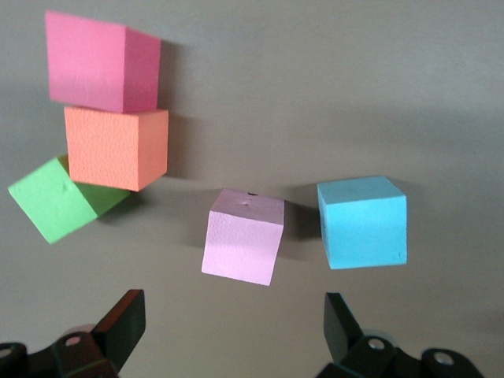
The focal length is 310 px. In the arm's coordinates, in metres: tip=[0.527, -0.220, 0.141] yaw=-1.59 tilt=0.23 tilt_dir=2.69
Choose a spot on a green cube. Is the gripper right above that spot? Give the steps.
Green cube: at (55, 198)
Spot straight below the gripper: (252, 237)
Error right in the picture ≈ -0.169 m
Error up in the picture ≈ 0.030 m
Picture right, in the arm's axes = (cos(yaw), sin(yaw)) = (cos(-1.59), sin(-1.59)) = (-0.019, -1.000)
Picture up, in the arm's axes = (-sin(yaw), cos(yaw)) = (1.000, -0.019)
Move = error right × picture right + error up × picture up = -0.169 × (-0.019, -1.000) + 0.030 × (1.000, -0.019) = (0.033, 0.168) m
New position = tip + move = (0.527, -0.220) + (0.033, 0.168) = (0.560, -0.052) m
Length of the move = √(0.033² + 0.168²) = 0.171 m
Lined up (within 0.02 m)? 0.171 ≥ 0.02, so no
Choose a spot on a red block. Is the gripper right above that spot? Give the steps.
Red block: at (101, 61)
Spot straight below the gripper: (252, 237)
Error right in the picture ≈ -0.107 m
Error up in the picture ≈ 0.135 m
Picture right, in the arm's axes = (cos(yaw), sin(yaw)) = (cos(-1.59), sin(-1.59)) = (-0.019, -1.000)
Picture up, in the arm's axes = (-sin(yaw), cos(yaw)) = (1.000, -0.019)
Move = error right × picture right + error up × picture up = -0.107 × (-0.019, -1.000) + 0.135 × (1.000, -0.019) = (0.137, 0.104) m
New position = tip + move = (0.527, -0.220) + (0.137, 0.104) = (0.664, -0.116) m
Length of the move = √(0.137² + 0.104²) = 0.172 m
Lined up (within 0.02 m)? 0.172 ≥ 0.02, so no
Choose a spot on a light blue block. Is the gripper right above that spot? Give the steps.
Light blue block: at (363, 221)
Spot straight below the gripper: (252, 237)
Error right in the picture ≈ 0.087 m
Error up in the picture ≈ 0.014 m
Picture right, in the arm's axes = (cos(yaw), sin(yaw)) = (cos(-1.59), sin(-1.59)) = (-0.019, -1.000)
Picture up, in the arm's axes = (-sin(yaw), cos(yaw)) = (1.000, -0.019)
Move = error right × picture right + error up × picture up = 0.087 × (-0.019, -1.000) + 0.014 × (1.000, -0.019) = (0.012, -0.087) m
New position = tip + move = (0.527, -0.220) + (0.012, -0.087) = (0.539, -0.307) m
Length of the move = √(0.012² + (-0.087)²) = 0.088 m
Lined up (within 0.02 m)? 0.088 ≥ 0.02, so no
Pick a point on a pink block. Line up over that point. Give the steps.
Pink block: at (242, 236)
Spot straight below the gripper: (252, 237)
Error right in the picture ≈ -0.008 m
Error up in the picture ≈ 0.000 m
Picture right, in the arm's axes = (cos(yaw), sin(yaw)) = (cos(-1.59), sin(-1.59)) = (-0.019, -1.000)
Picture up, in the arm's axes = (-sin(yaw), cos(yaw)) = (1.000, -0.019)
Move = error right × picture right + error up × picture up = -0.008 × (-0.019, -1.000) + 0.000 × (1.000, -0.019) = (0.000, 0.008) m
New position = tip + move = (0.527, -0.220) + (0.000, 0.008) = (0.527, -0.212) m
Length of the move = √(0.000² + 0.008²) = 0.008 m
Lined up to begin with (within 0.02 m)? 0.008 < 0.02, so yes
